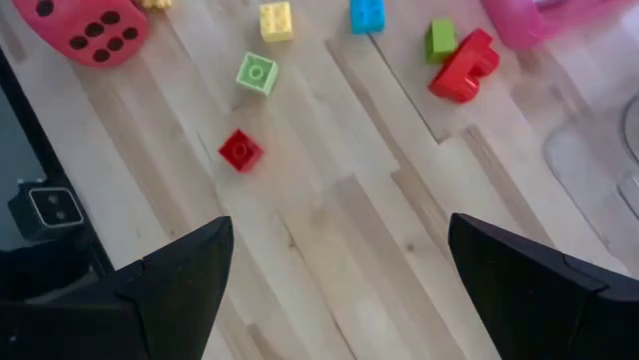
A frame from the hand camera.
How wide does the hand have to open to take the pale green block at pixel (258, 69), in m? My estimate is 0.038 m.
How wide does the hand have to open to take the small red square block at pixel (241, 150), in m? My estimate is 0.036 m.
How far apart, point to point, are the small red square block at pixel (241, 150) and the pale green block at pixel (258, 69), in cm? 8.4 cm or so.
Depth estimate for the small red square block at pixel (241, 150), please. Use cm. Around 32.4 cm.
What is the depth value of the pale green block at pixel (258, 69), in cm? About 32.8 cm from the camera.
